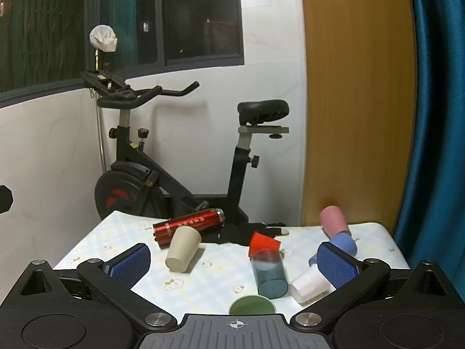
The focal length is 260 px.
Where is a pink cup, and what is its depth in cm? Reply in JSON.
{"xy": [333, 219], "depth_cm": 62.7}
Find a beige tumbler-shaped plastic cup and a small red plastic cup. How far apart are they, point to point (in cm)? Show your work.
Beige tumbler-shaped plastic cup: pixel (182, 248), depth ≈ 56.1 cm
Small red plastic cup: pixel (264, 243), depth ≈ 56.4 cm
Offset in the image plane ≈ 18.6 cm
Depth offset = 56.4 − 56.1 = 0.3 cm
Total distance = √(offset in the image plane² + depth offset²) = √(18.6² + 0.3²) = 18.6 cm
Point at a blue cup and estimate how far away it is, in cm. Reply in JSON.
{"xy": [345, 241], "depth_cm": 51.3}
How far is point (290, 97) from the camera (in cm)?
115.5
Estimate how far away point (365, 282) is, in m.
0.073
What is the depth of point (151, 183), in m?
1.120
